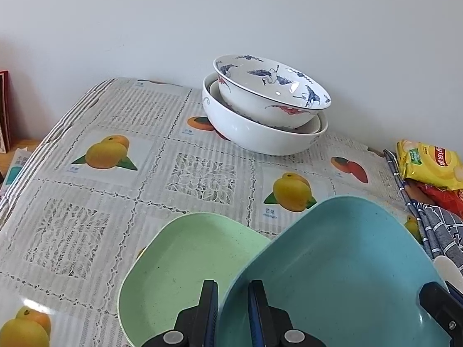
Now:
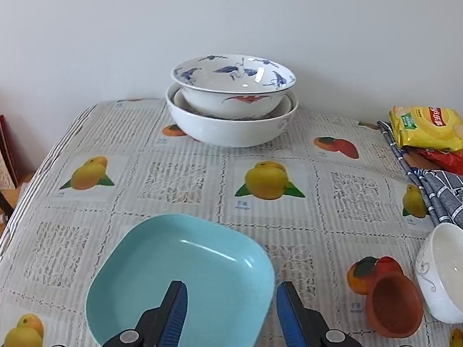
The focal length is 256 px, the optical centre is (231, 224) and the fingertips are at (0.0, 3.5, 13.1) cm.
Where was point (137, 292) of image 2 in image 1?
[168, 290]
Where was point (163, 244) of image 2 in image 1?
[199, 242]
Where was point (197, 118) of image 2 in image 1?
[235, 116]
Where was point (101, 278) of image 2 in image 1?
[134, 274]
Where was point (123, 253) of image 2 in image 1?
[159, 248]
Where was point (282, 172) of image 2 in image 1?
[307, 187]
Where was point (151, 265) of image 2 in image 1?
[184, 263]
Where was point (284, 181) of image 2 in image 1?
[308, 195]
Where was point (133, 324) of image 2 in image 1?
[171, 324]
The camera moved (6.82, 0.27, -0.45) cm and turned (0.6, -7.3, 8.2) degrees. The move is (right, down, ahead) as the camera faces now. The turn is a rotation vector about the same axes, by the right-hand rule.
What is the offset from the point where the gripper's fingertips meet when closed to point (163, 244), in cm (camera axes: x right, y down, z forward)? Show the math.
Match in image 1: (199, 242)
Lens distortion: small
Corrected for the turn = (199, 242) rotated by (-0.6, 7.3, -8.2) degrees = (235, 247)
Parallax in x = 235 − 163 = 72 px
Pixels from centre = 235 − 231 = 4 px
Depth = (focal length × move right − pixels from centre × move ahead) / parallax = (256 × 6.82 − 4 × (-0.45)) / 72 = (1745.92 − (-1.8)) / 72 = 1747.72 / 72 = 24.3 cm
Right of the camera ≈ -6.7 cm
Down from the camera ≈ 2.0 cm
Offset = (right, down, depth) − fingertips = (-6.7, 2.0, 24.3) − (0.0, 3.5, 13.1) = (-6.7, -1.5, 11.2) cm
Would closing now pinch that exact spot? no
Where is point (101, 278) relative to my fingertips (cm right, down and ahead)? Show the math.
Match in image 1: (134, 274)
Lens distortion: too large to triangulate
Depth ≈ 19.7 cm
Right of the camera ≈ -11.3 cm
Down from the camera ≈ 4.7 cm
Offset = (right, down, depth) − fingertips = (-11.3, 4.7, 19.7) − (0.0, 3.5, 13.1) = (-11.3, 1.2, 6.6) cm
Would closing now pinch that exact spot? no
